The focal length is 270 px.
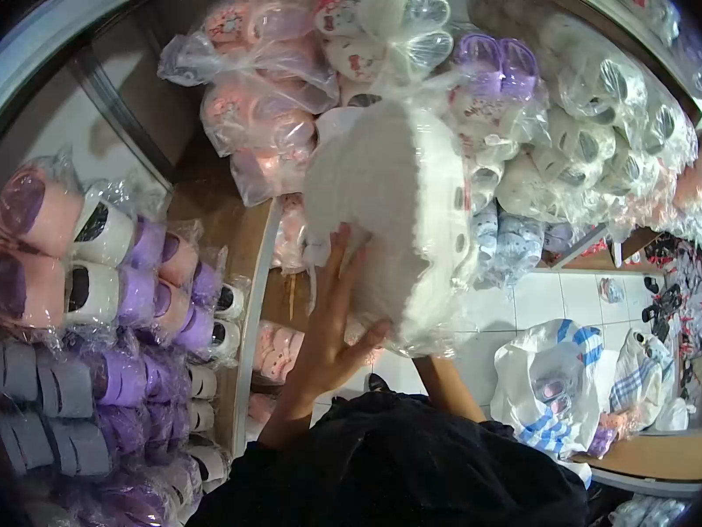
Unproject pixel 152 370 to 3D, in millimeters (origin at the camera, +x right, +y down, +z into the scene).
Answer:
(-334, 178, 338)

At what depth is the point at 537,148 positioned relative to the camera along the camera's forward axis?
1.600 feet

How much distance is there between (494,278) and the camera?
1.252 m

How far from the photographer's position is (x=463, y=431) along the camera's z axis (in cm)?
21.8

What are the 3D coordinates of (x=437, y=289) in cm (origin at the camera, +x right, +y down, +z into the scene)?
(7.0, 2.1, 21.0)

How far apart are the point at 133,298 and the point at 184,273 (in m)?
0.139

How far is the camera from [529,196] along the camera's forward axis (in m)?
0.584

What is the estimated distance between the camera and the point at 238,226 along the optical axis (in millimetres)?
686

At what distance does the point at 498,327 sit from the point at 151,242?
1.558 metres

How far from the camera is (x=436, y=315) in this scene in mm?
223

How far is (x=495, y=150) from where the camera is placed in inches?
18.54

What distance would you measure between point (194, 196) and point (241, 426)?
0.703 meters

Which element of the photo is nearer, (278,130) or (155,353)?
(155,353)

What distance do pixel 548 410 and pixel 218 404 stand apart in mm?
1093

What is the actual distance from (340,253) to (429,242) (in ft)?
0.275

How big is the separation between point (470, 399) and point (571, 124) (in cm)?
54.4

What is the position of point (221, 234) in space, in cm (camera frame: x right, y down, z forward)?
(-35.0, -7.8, 67.4)

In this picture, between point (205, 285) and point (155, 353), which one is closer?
point (155, 353)

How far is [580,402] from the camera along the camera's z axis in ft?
2.452

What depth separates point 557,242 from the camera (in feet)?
3.917
